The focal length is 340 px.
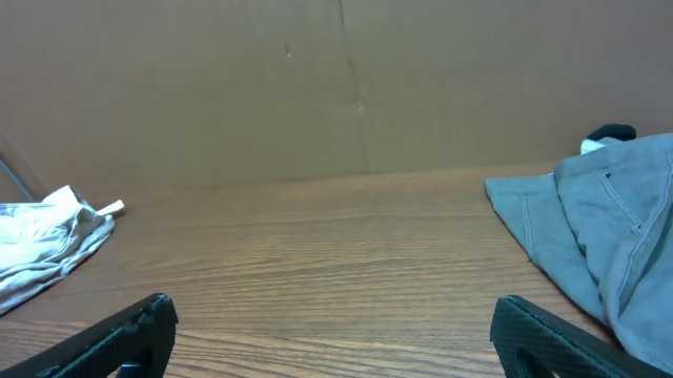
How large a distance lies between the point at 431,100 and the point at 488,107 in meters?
0.09

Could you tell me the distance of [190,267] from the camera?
473mm

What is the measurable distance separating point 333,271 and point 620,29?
1.673 feet

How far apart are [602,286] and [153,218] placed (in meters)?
0.67

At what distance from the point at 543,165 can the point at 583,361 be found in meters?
0.58

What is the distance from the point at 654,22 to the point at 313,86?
1.589 feet

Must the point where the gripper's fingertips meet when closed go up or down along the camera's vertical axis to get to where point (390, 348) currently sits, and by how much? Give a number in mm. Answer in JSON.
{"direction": "down", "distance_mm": 106}

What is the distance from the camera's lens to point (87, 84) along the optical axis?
67.1cm

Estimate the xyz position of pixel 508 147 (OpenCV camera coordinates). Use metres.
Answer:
(0.294, -0.068, 0.572)

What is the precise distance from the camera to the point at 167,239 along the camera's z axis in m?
0.56

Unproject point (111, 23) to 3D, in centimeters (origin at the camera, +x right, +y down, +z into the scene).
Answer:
(-39.4, -29.2, 60.1)

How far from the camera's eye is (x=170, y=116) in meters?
0.67

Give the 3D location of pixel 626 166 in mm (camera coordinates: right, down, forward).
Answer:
(339, -25, 391)

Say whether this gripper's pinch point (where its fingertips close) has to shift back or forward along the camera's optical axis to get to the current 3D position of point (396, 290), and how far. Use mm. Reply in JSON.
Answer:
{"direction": "forward", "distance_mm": 266}

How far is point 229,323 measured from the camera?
361 mm

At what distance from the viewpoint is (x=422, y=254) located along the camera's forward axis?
1.339 ft

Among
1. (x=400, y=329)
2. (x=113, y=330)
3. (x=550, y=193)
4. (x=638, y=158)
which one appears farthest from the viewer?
(x=550, y=193)

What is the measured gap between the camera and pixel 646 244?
0.946 ft

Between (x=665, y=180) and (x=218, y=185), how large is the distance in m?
0.70

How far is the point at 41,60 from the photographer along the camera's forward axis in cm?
66.3

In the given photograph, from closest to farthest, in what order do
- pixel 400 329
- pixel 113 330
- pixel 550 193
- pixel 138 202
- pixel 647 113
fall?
pixel 113 330, pixel 400 329, pixel 550 193, pixel 647 113, pixel 138 202

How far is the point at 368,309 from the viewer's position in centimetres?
34.6

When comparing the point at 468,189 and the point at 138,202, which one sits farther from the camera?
the point at 138,202

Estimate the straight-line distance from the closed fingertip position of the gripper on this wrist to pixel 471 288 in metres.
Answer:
0.29

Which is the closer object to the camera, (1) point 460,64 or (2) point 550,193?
(2) point 550,193

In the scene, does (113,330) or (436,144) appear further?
(436,144)

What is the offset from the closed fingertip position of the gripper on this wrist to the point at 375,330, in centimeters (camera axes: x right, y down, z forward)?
(4.0, 9.9, 22.5)
